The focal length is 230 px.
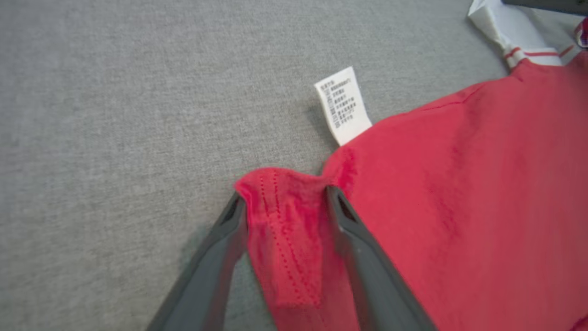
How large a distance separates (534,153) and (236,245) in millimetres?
215

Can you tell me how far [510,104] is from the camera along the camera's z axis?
0.17 meters

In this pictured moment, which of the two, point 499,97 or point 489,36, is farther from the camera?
point 489,36

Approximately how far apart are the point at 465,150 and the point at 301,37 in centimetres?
12.8

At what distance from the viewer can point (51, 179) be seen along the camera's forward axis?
0.282 feet

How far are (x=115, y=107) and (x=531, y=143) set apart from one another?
0.27 m

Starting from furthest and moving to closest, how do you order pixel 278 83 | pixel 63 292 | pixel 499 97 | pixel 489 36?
pixel 489 36
pixel 499 97
pixel 278 83
pixel 63 292

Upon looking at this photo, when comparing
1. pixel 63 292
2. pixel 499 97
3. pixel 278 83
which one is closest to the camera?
pixel 63 292

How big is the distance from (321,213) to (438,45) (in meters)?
0.19

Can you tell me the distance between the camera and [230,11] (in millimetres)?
143

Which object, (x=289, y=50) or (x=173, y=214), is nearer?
(x=173, y=214)

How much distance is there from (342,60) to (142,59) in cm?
11.7

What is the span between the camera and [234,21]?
0.14m

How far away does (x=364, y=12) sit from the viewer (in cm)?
17.7

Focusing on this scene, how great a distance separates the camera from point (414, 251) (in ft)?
0.36

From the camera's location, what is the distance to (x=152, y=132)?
0.10 m

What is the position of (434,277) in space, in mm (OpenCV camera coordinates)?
(68, 49, 107)

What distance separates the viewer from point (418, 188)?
0.405ft

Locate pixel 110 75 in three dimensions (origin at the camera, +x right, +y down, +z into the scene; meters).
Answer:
(-0.089, -0.049, 0.107)

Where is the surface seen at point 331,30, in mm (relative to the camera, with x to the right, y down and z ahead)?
(28, -103, 158)

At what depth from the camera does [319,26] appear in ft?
0.51

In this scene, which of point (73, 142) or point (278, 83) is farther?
point (278, 83)
